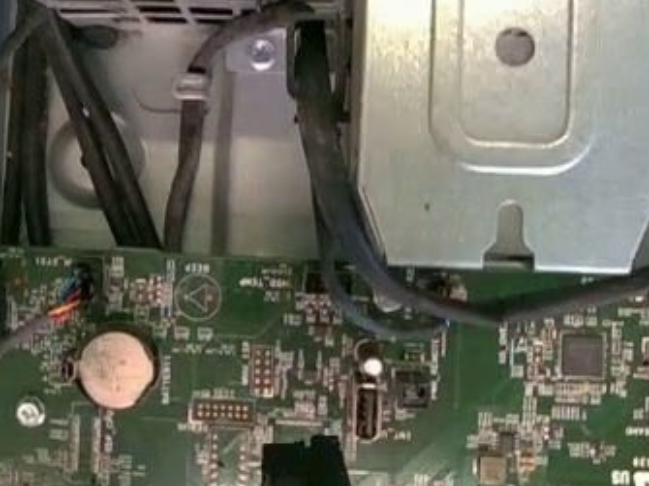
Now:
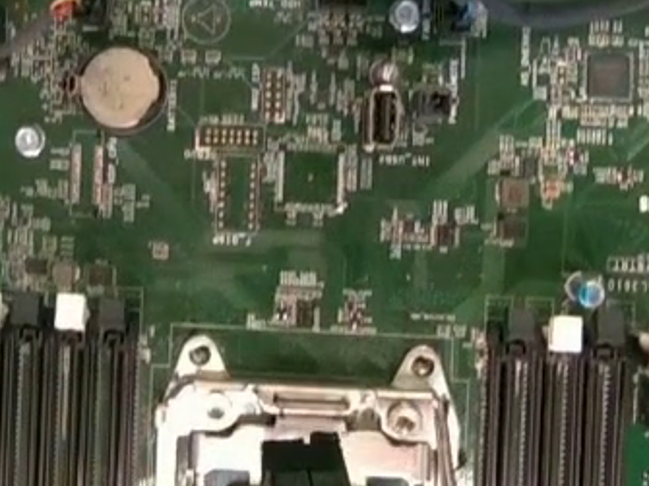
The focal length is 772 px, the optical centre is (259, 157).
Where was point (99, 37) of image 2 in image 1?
[96, 311]
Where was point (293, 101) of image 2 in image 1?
[281, 377]
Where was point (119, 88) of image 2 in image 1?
[115, 370]
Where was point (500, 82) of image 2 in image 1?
[479, 360]
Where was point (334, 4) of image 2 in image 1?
[320, 284]
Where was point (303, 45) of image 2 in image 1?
[290, 323]
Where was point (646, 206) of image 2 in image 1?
[617, 479]
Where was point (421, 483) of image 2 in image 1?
out of view
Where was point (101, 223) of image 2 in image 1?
out of view
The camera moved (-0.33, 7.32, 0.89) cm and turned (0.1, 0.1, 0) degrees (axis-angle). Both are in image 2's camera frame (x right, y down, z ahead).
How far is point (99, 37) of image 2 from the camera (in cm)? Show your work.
Same point in image 1: (96, 311)
Lens distortion: small
Without the rotation = (96, 311) rotated by (-0.1, -0.1, 0) degrees = (95, 312)
Parallax in y = 312 − 37 = 275 px
Pixels from centre = 312 − 157 = 155 px
Depth = (focal length × move down − pixels from centre × move ahead) / parallax = (772 × 7.32 − 155 × 0.89) / 275 = (5651.04 − 137.95) / 275 = 5513.09 / 275 = 20.0 cm
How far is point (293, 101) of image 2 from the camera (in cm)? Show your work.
Same point in image 1: (281, 377)
Lens distortion: small
Without the rotation = (281, 377) rotated by (-0.1, -0.1, 0) degrees = (280, 378)
Parallax in y = 378 − 101 = 277 px
Pixels from centre = 378 − 157 = 221 px
Depth = (focal length × move down − pixels from centre × move ahead) / parallax = (772 × 7.32 − 221 × 0.89) / 277 = (5651.04 − 196.69) / 277 = 5454.35 / 277 = 19.7 cm
